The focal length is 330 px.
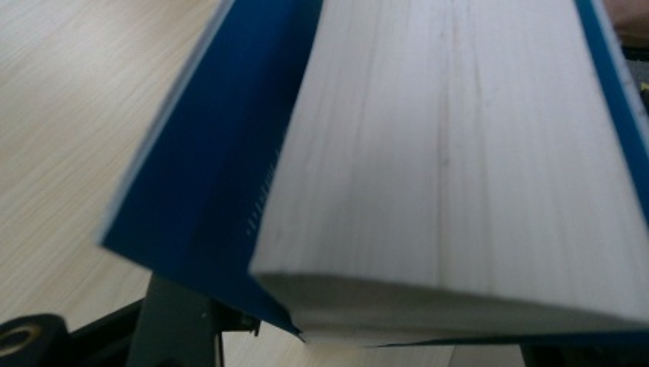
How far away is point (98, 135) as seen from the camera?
31.2 cm

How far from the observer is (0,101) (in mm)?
323

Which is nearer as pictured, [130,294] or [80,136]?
[130,294]

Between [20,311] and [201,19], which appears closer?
[20,311]

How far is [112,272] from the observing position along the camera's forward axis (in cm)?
25.9

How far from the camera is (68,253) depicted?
0.263 metres

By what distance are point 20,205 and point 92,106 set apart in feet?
0.361

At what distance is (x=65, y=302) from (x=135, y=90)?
0.672ft

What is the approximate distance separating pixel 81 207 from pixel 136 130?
0.275 feet

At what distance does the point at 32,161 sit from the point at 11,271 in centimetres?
9.9

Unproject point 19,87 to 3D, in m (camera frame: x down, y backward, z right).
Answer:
(-0.096, -0.331, -0.306)

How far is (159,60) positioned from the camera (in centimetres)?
35.7

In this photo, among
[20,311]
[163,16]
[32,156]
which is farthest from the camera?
[163,16]

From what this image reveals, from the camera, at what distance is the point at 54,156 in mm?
300

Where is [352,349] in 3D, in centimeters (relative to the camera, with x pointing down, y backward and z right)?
(12.3, -24.5, 2.1)

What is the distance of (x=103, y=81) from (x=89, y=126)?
0.056m

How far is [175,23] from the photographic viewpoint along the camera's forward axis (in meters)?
0.384

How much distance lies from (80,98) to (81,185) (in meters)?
0.101

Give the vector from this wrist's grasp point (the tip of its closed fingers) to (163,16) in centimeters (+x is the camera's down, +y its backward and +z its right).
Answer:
(-20.5, -27.5, -20.0)

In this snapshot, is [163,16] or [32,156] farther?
[163,16]

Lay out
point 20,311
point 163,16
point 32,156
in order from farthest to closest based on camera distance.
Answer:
point 163,16 → point 32,156 → point 20,311

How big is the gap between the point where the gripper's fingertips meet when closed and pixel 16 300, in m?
0.286

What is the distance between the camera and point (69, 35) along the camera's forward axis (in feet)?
1.200

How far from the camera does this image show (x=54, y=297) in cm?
24.9

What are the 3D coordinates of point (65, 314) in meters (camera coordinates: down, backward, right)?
(0.097, -0.244, -0.193)

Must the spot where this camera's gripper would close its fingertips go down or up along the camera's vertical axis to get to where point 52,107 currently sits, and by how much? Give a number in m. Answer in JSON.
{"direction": "up", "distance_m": 0.082}
